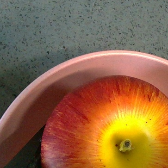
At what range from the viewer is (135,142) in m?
0.070

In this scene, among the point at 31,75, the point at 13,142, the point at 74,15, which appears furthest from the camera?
the point at 74,15

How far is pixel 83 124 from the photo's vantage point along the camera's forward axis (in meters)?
0.070

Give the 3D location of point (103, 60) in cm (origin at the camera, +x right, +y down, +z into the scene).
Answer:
(1.1, -1.3, 10.1)

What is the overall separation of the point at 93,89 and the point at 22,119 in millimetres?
44

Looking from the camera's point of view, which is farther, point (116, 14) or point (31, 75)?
point (116, 14)

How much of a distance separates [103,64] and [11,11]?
0.383ft

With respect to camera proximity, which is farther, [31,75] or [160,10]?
[160,10]

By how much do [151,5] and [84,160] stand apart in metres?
0.176

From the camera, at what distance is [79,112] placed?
72mm

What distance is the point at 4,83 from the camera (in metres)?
0.148

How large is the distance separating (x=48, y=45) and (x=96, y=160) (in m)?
0.121

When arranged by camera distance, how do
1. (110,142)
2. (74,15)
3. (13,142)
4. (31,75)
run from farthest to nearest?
(74,15)
(31,75)
(13,142)
(110,142)

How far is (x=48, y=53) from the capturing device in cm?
16.1

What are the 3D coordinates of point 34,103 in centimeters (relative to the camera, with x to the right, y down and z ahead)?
(-2.6, 1.0, 9.9)

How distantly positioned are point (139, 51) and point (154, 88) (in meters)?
0.098

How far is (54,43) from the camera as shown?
16.5 centimetres

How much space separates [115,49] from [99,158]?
0.391ft

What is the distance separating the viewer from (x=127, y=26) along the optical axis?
0.579ft

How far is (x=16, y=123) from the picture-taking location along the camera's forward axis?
0.308 ft

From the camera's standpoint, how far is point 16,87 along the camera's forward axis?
14.7 centimetres

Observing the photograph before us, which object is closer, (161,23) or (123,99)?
(123,99)

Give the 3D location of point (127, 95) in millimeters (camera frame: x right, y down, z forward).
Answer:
(18, 5, 74)
